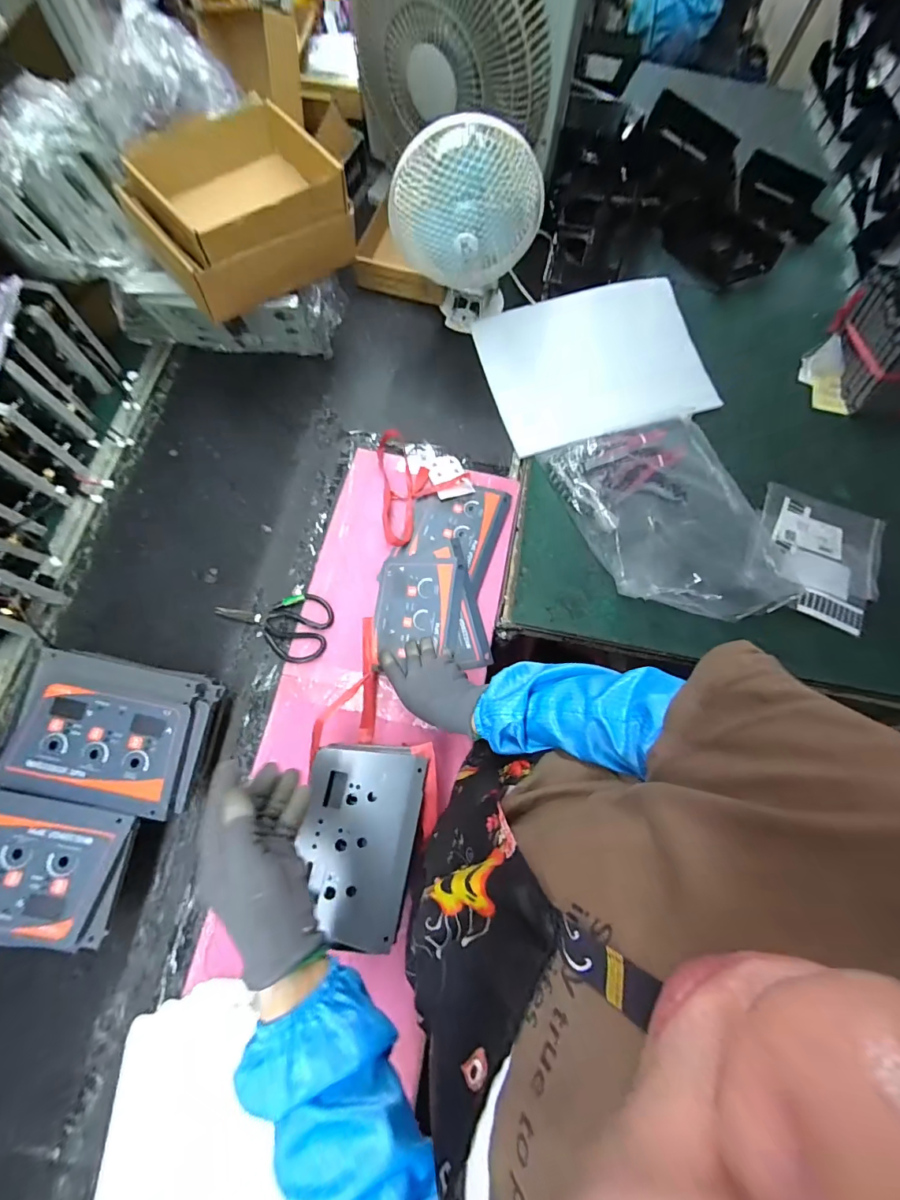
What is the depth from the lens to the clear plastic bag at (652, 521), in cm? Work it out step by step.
Edges: (614, 433), (735, 621)
True span parallel to the image plane: about 35.7 cm
Span in the image = sqrt((735 - 614)^2 + (621 - 433)^2) = 224 px
Focal length: about 450 px
Depth = focal length * true span / span in the image = 450 * 35.7 / 224 = 71.7 cm
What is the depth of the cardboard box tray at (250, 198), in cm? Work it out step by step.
Edges: (147, 249), (340, 162)
True span parallel to the image plane: about 29.1 cm
Span in the image = sqrt((340 - 147)^2 + (249 - 162)^2) = 212 px
Depth = focal length * true span / span in the image = 450 * 29.1 / 212 = 61.8 cm
